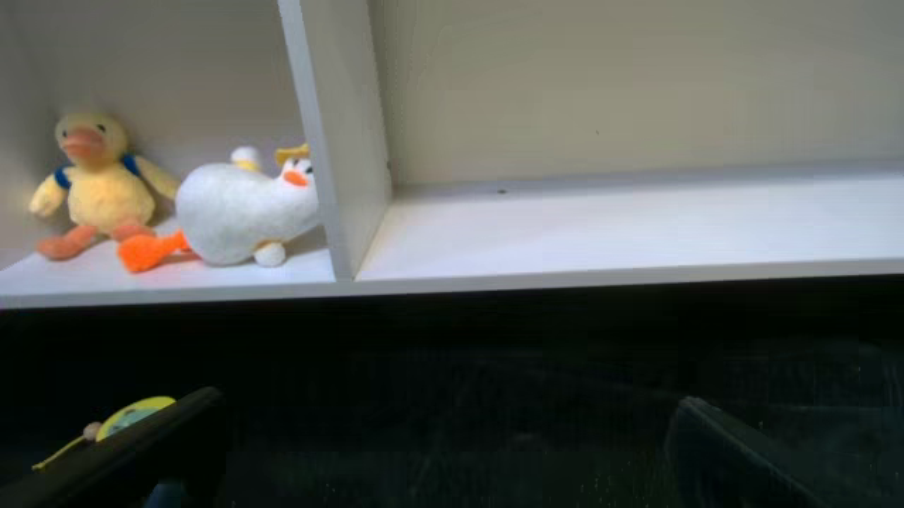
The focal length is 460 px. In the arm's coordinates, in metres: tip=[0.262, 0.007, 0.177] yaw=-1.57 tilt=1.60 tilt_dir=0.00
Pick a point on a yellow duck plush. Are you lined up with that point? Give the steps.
Yellow duck plush: pixel (92, 184)
Where the gripper would land, going straight down: below the picture
Error right in the picture ≈ -0.323 m
Error up in the picture ≈ 0.308 m
Picture right, in the arm's axes = (cos(yaw), sin(yaw)) = (cos(-1.57), sin(-1.57)) = (0.001, -1.000)
Picture up, in the arm's axes = (-sin(yaw), cos(yaw)) = (1.000, 0.001)
Move = error right × picture right + error up × picture up = -0.323 × (0.001, -1.000) + 0.308 × (1.000, 0.001) = (0.308, 0.323) m
Goal = tip + move = (0.262, 0.007) + (0.308, 0.323) = (0.570, 0.330) m
Distance to move = √(0.308² + 0.323²) = 0.446 m
Lined up (within 0.02 m)? 0.446 ≥ 0.02, so no
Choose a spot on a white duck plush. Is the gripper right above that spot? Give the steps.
White duck plush: pixel (249, 212)
Where the gripper would land, going straight down: below the picture
Error right in the picture ≈ -0.150 m
Error up in the picture ≈ 0.229 m
Picture right, in the arm's axes = (cos(yaw), sin(yaw)) = (cos(-1.57), sin(-1.57)) = (0.001, -1.000)
Picture up, in the arm's axes = (-sin(yaw), cos(yaw)) = (1.000, 0.001)
Move = error right × picture right + error up × picture up = -0.150 × (0.001, -1.000) + 0.229 × (1.000, 0.001) = (0.229, 0.150) m
Goal = tip + move = (0.262, 0.007) + (0.229, 0.150) = (0.491, 0.157) m
Distance to move = √(0.229² + 0.150²) = 0.274 m
Lined up (within 0.02 m)? 0.274 ≥ 0.02, so no
